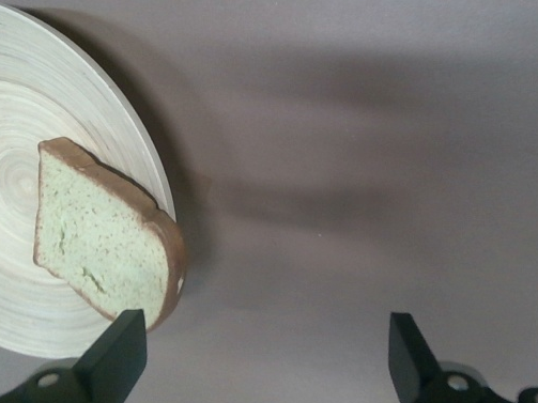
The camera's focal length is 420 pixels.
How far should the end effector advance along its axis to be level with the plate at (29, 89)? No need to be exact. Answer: About 16 cm along the axis.
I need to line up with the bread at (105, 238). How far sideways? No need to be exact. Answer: That's 13 cm to the left.
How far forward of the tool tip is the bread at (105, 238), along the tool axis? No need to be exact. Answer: Around 14 cm forward.
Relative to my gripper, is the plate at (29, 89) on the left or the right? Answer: Hmm, left.
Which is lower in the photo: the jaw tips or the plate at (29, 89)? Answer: In the photo, the jaw tips appear lower than the plate at (29, 89).
